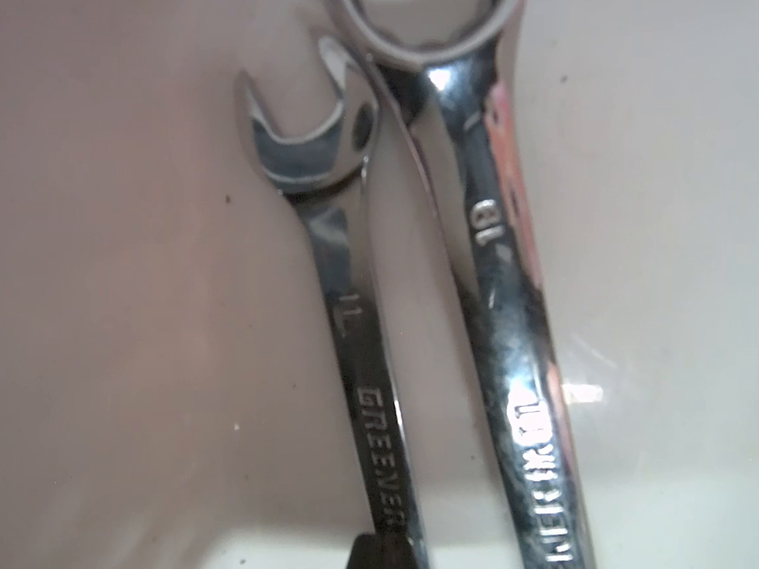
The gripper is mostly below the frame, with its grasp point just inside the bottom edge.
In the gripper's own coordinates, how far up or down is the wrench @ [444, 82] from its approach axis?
88 mm up.

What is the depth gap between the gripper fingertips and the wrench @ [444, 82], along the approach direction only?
That'd be 7 mm.

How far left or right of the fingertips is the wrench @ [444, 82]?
Probably 9 mm right.

